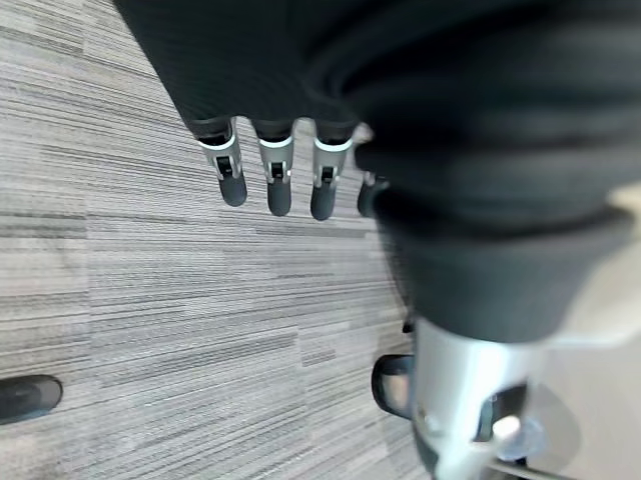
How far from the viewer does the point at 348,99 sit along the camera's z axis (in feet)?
0.219

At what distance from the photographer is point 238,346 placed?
0.628 metres

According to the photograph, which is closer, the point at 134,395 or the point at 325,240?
the point at 134,395

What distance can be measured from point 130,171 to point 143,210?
71mm

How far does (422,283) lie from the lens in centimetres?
7.6

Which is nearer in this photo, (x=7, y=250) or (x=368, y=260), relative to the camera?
(x=7, y=250)

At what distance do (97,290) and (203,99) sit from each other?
0.538 metres

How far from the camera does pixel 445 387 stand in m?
0.097

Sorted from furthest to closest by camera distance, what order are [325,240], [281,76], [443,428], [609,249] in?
1. [325,240]
2. [443,428]
3. [281,76]
4. [609,249]

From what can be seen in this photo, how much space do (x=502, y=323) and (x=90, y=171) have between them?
0.643m

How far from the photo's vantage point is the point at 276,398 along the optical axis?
0.663m

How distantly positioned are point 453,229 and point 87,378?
0.604 meters

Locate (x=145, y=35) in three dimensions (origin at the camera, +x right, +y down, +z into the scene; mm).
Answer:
(-41, -51, 71)

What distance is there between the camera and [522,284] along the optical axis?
0.062 meters

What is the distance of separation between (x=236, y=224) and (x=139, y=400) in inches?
14.05

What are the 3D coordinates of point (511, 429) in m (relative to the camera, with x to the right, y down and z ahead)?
(0.070, 0.066, 0.120)

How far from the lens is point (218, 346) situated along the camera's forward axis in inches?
23.82

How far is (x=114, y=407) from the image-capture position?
495 millimetres

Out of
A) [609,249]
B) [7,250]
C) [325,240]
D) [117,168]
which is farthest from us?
[325,240]

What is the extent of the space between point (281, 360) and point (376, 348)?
0.954ft

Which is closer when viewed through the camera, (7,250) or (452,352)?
(452,352)

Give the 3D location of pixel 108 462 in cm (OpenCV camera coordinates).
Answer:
(-33.6, 31.4, 48.0)

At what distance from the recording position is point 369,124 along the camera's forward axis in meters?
0.067
